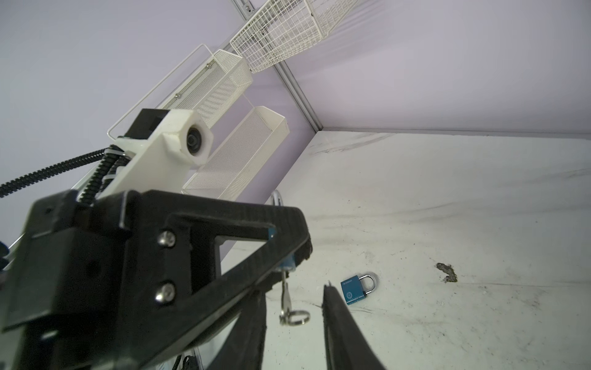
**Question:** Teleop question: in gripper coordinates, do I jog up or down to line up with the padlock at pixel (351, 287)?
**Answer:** Down.

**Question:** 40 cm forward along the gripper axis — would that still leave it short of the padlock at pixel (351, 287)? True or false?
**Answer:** False.

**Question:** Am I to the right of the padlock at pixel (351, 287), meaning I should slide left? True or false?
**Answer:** False.

